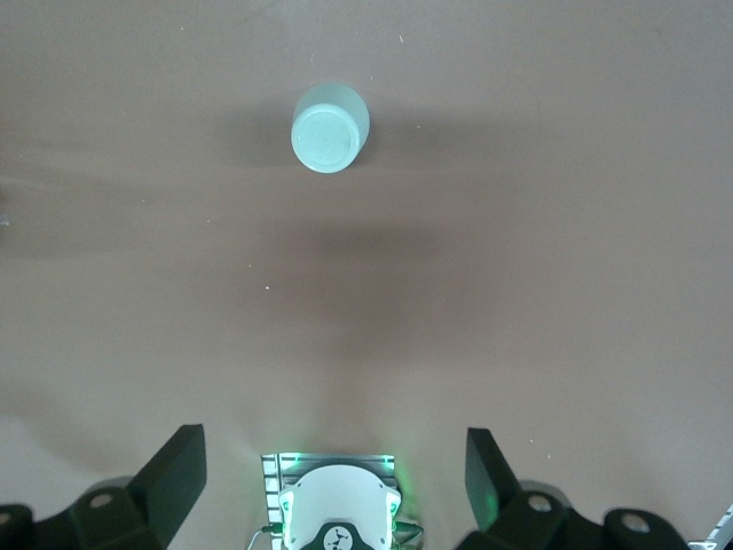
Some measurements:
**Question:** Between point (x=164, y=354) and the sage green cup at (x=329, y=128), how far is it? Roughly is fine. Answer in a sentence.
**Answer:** The sage green cup at (x=329, y=128) and point (x=164, y=354) sit about 38 cm from each other.

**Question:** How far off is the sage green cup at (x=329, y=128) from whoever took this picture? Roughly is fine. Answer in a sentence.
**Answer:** Looking through the camera, the sage green cup at (x=329, y=128) is about 36 cm away.

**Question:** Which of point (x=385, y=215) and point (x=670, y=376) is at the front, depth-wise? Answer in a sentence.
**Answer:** Between point (x=385, y=215) and point (x=670, y=376), the one that comes first in depth is point (x=385, y=215).

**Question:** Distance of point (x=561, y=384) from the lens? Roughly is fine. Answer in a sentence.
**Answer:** The distance from the camera to point (x=561, y=384) is 59 cm.

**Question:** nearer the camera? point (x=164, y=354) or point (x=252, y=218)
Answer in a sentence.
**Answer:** Comparing point (x=164, y=354) and point (x=252, y=218), the smaller distance from the camera belongs to point (x=252, y=218).

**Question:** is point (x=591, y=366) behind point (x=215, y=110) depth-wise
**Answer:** yes

